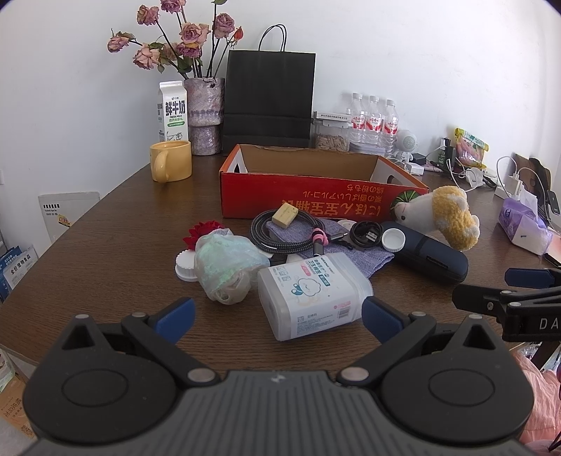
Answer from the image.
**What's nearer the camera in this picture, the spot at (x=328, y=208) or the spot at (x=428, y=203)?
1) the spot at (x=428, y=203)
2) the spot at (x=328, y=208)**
1

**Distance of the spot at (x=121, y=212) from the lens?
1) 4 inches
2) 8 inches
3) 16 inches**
3

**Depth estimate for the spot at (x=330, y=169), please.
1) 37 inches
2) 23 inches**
2

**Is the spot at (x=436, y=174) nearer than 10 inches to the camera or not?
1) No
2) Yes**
1

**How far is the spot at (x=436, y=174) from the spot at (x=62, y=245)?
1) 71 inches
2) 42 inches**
2

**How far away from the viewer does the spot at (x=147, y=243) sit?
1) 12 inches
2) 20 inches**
1

